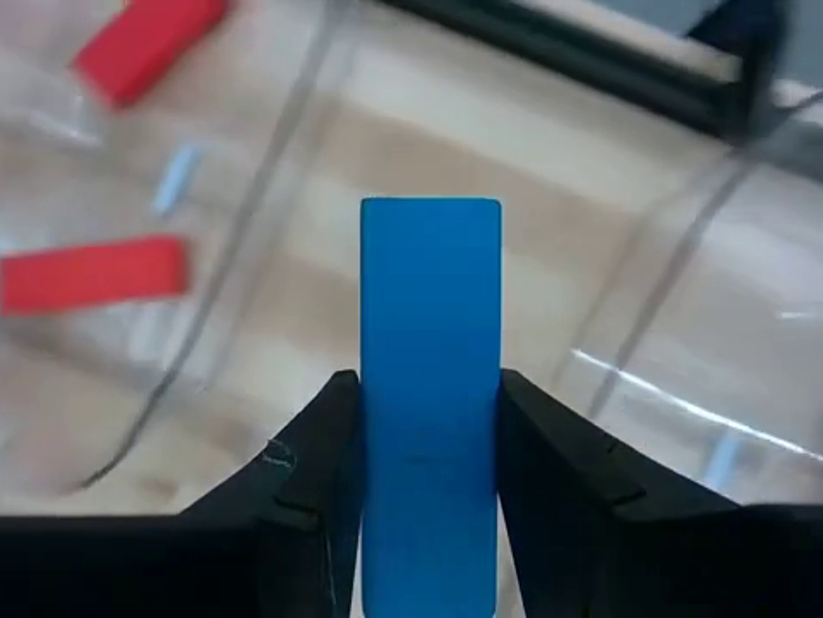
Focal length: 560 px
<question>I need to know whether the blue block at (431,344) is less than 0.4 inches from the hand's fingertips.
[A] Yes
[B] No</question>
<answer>B</answer>
